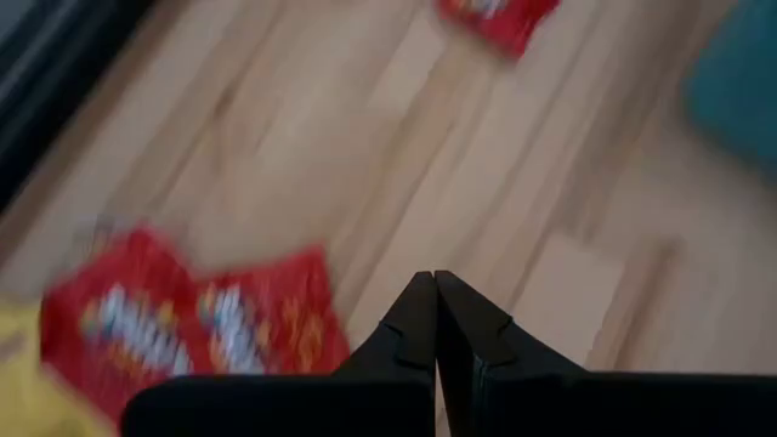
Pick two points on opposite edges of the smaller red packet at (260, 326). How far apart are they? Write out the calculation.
True size ≈ 5.8 cm
Edge pixels: (207, 341), (330, 307)
Size in pixels = √((330 - 207)² + (341 - 307)²) = 128 px
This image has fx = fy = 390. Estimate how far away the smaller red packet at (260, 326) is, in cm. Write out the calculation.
Distance = focal length · true size / size in pixels = 390 · 5.8 / 128 = 17.7 cm
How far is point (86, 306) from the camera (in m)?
0.174
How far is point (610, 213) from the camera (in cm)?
20.4
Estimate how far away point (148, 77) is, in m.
0.211
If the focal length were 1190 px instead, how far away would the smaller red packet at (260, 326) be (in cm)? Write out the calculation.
Distance = focal length · true size / size in pixels = 1190 · 5.8 / 128 = 53.9 cm
